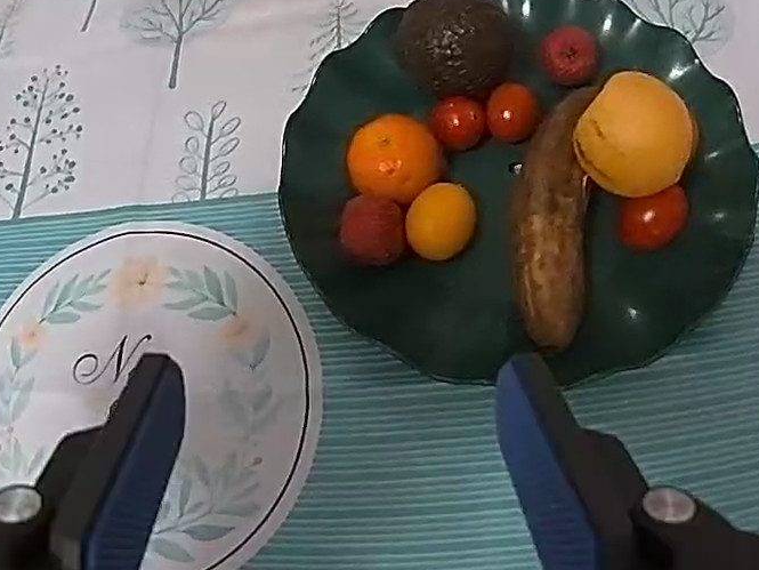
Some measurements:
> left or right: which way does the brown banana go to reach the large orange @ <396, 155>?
Left.
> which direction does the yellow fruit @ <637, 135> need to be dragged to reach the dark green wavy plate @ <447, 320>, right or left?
Left.
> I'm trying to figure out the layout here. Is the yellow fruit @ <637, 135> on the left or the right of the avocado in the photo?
Right.
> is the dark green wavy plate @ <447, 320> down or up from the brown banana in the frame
Down.
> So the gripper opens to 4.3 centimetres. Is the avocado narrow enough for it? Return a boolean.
False
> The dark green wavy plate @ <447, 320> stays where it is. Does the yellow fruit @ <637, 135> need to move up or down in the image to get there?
Down.
